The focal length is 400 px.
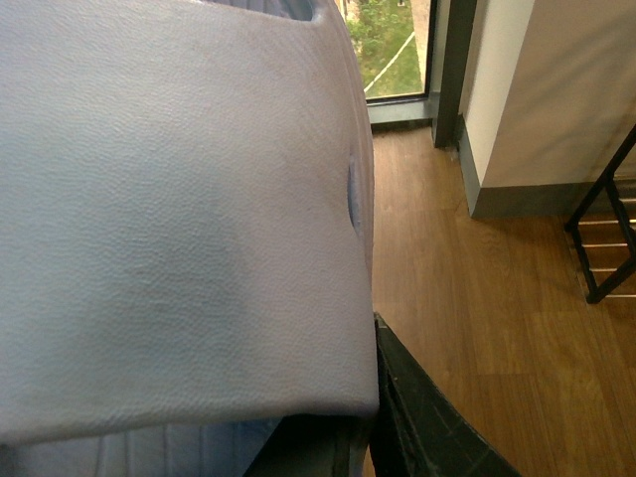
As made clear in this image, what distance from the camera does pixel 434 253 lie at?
2.699 ft

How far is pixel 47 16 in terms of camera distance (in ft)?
0.204

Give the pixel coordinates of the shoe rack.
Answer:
(606, 239)

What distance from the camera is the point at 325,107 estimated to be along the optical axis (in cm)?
7.7

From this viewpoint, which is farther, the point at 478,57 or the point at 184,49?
the point at 478,57

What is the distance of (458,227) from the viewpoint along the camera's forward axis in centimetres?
84.8

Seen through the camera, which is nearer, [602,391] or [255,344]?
[255,344]

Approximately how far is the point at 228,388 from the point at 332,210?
3.5 centimetres

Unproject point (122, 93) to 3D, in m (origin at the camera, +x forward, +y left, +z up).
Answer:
(0.062, 0.030, 0.023)

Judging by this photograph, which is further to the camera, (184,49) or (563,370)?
(563,370)

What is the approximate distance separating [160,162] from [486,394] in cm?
73.1

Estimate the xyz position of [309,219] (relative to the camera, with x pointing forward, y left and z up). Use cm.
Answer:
(6.8, 0.1, 0.4)

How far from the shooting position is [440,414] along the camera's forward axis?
6.6cm

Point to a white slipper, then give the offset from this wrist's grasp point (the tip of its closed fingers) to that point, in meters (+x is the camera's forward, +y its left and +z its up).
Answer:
[179, 218], offset (-0.043, 0.029, 0.025)

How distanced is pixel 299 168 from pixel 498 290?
782mm

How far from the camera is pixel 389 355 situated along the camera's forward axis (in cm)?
7.7

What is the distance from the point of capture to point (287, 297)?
63 mm

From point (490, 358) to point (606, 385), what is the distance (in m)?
0.181

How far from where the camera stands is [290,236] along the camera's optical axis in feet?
0.213
